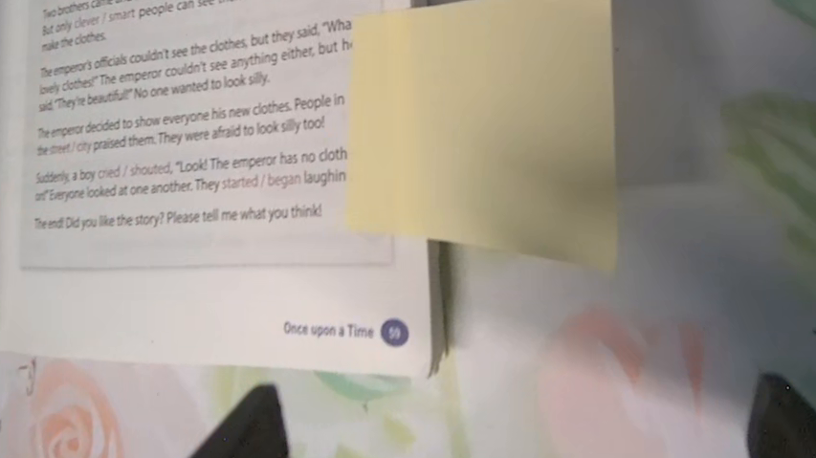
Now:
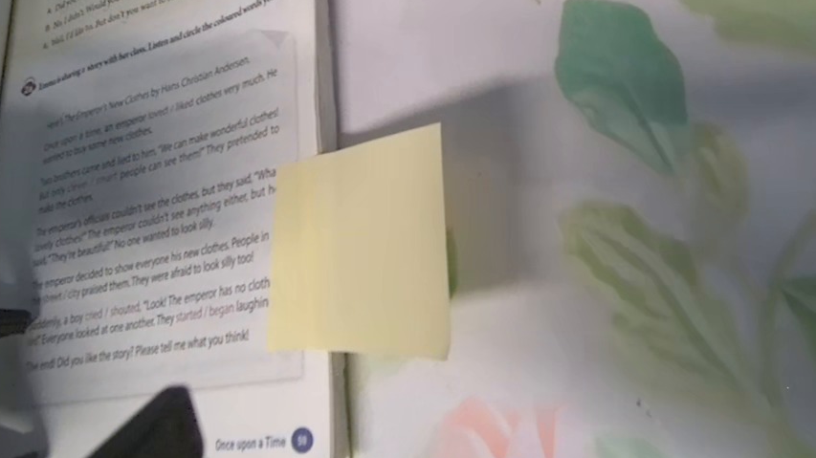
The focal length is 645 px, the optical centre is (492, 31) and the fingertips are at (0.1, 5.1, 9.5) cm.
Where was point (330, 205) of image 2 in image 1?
[426, 71]
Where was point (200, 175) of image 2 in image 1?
[247, 20]
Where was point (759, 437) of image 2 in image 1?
out of view
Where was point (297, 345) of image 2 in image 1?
[384, 229]
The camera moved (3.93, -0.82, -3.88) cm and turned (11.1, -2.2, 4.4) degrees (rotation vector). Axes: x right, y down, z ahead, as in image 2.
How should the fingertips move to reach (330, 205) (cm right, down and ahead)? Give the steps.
Match in image 1: (426, 71)
Lens distortion: small
With the camera's turn undone = (426, 71) rotated by (-11.1, 2.2, -4.4) degrees = (458, 203)
Parallax in x = 458 − 330 = 128 px
Pixels from centre = 458 − 492 = -34 px
Depth = (focal length × move right − pixels from centre × move ahead) ÷ parallax = (645 × 3.93 − (-34) × (-3.88)) ÷ 128 = (2534.85 − 131.92) ÷ 128 = 2402.93 ÷ 128 = 18.8 cm
Right of the camera ≈ -4.7 cm
Down from the camera ≈ 4.7 cm
From the fingertips = (right, down, depth) − fingertips = (-4.7, 4.7, 18.8) − (0.1, 5.1, 9.5) = (-4.8, -0.4, 9.3) cm
Between the fingers? no
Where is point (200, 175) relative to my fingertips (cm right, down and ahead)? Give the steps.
Match in image 1: (247, 20)
Lens distortion: small
With the camera's turn undone = (247, 20) rotated by (-11.1, 2.2, -4.4) degrees = (275, 163)
Parallax in x = 275 − 200 = 75 px
Pixels from centre = 275 − 492 = -217 px
Depth = (focal length × move right − pixels from centre × move ahead) ÷ parallax = (645 × 3.93 − (-217) × (-3.88)) ÷ 75 = (2534.85 − 841.96) ÷ 75 = 1692.89 ÷ 75 = 22.6 cm
Right of the camera ≈ -10.2 cm
Down from the camera ≈ 4.7 cm
From the fingertips = (right, down, depth) − fingertips = (-10.2, 4.7, 22.6) − (0.1, 5.1, 9.5) = (-10.3, -0.4, 13.1) cm
Between the fingers? no
